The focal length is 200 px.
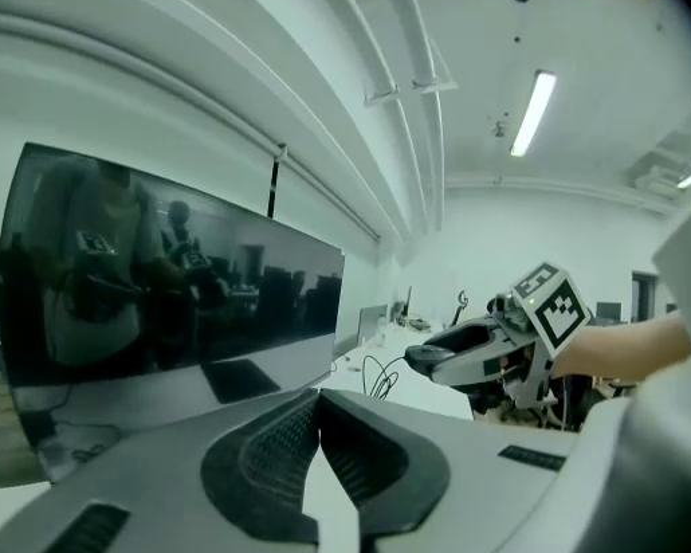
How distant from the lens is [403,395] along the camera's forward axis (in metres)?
0.67

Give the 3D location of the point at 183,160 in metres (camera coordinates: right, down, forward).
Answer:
(-0.520, -0.399, 0.495)

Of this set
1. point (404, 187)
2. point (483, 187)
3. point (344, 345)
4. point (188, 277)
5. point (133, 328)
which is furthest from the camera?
point (483, 187)

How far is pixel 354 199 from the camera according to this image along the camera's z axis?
1.51m

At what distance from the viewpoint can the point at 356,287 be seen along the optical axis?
187.6 centimetres

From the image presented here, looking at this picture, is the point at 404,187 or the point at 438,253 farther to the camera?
the point at 438,253

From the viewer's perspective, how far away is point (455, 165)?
2.77 meters

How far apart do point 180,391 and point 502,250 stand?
11.466 feet

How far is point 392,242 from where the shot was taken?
96.32 inches

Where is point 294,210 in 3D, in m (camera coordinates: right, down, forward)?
(-0.270, -0.364, 1.051)

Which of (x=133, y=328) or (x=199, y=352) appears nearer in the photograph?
(x=133, y=328)

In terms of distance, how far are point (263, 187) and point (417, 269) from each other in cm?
268.0

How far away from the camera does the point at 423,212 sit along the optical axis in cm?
219.3

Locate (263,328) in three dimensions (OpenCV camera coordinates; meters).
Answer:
(-0.138, 0.088, 0.318)

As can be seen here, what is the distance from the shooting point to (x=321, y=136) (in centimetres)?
88.1

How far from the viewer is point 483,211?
2760 millimetres

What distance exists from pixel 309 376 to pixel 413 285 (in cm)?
283.5

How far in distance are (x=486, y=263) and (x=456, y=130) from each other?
1.81 metres

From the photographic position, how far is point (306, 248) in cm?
41.4

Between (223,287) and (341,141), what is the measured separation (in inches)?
47.41

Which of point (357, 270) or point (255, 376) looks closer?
point (255, 376)

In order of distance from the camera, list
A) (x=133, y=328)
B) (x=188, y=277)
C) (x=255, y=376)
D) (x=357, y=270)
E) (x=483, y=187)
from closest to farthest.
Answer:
1. (x=133, y=328)
2. (x=188, y=277)
3. (x=255, y=376)
4. (x=357, y=270)
5. (x=483, y=187)

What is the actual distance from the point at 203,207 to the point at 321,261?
291 mm
